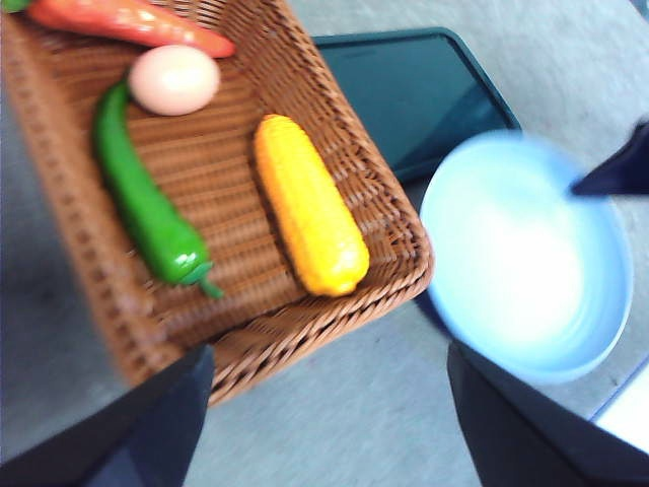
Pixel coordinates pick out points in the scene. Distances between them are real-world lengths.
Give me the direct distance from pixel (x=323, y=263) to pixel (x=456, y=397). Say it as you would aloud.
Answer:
eighteen centimetres
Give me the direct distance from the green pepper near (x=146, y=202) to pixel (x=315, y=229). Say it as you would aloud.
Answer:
ten centimetres
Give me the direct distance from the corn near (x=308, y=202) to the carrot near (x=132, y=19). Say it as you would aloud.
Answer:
seventeen centimetres
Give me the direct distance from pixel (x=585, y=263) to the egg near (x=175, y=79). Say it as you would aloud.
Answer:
thirty-eight centimetres
